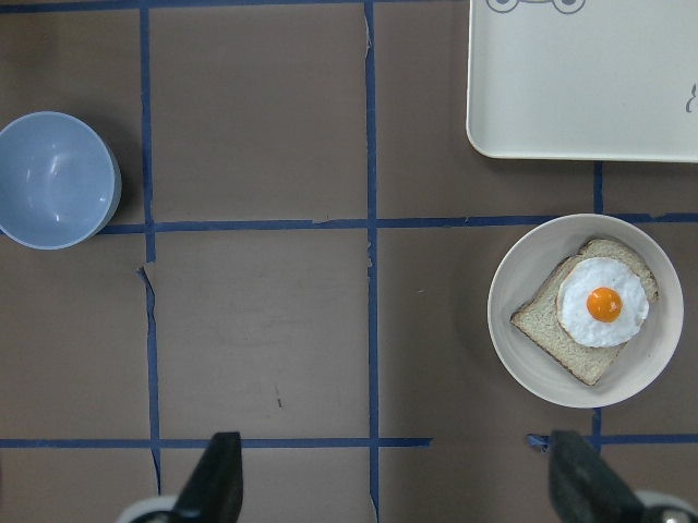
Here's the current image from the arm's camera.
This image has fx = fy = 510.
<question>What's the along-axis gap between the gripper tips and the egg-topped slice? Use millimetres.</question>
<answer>Approximately 348 millimetres.</answer>
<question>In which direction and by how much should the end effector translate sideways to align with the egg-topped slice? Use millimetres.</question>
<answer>228 millimetres right.</answer>
